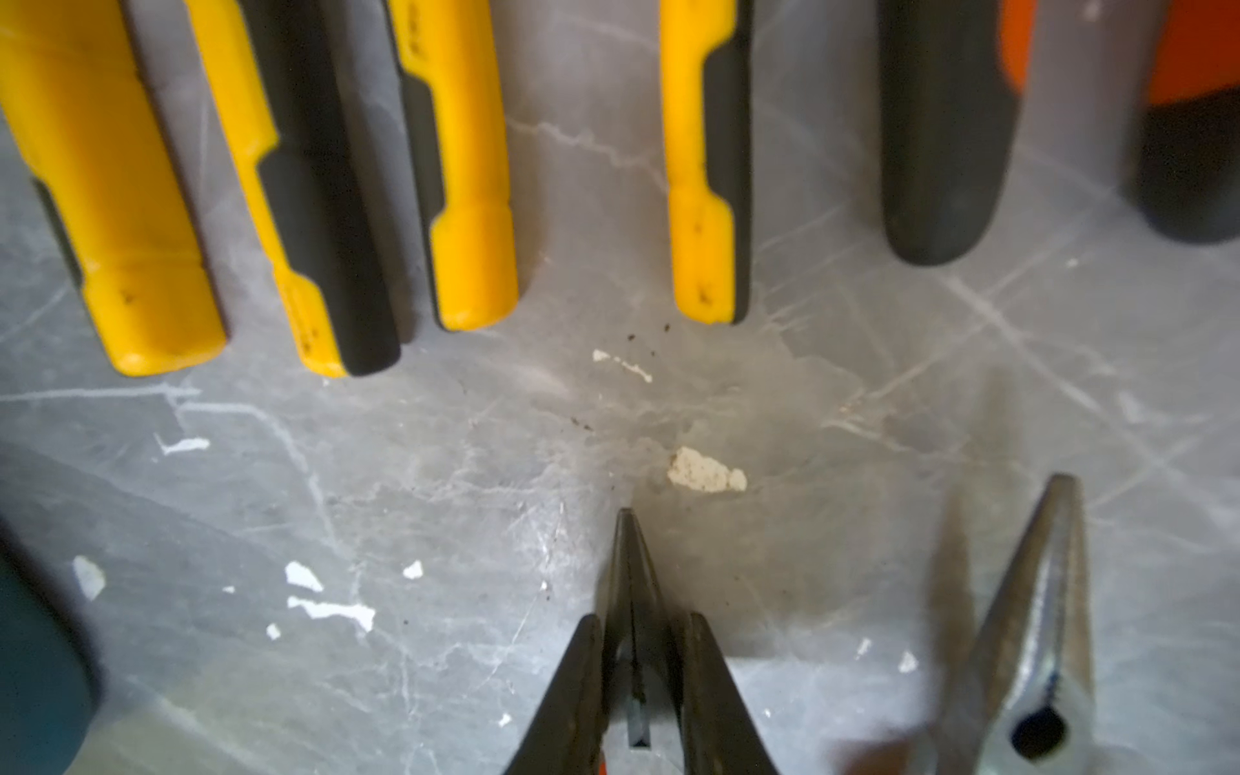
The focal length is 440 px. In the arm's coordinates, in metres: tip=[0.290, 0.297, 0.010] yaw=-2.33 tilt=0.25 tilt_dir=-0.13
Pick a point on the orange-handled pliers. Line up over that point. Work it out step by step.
Orange-handled pliers: at (628, 557)
Where the gripper would land: (635, 638)
Error right in the picture ≈ 0.000 m
Error up in the picture ≈ 0.021 m
Picture right, in the arm's axes = (cos(yaw), sin(yaw)) = (cos(-2.33), sin(-2.33)) = (-0.688, -0.725)
Picture up, in the arm's axes = (-sin(yaw), cos(yaw)) = (0.725, -0.688)
Move = error right · picture right + error up · picture up = 0.000 · (-0.688, -0.725) + 0.021 · (0.725, -0.688) = (0.015, -0.014) m
Target = tip + move = (0.290, 0.297) + (0.015, -0.014) = (0.305, 0.283) m
Distance to move = √(0.015² + (-0.014)²) = 0.021 m
Lined up to begin with (within 0.02 m)? 0.021 ≥ 0.02, so no
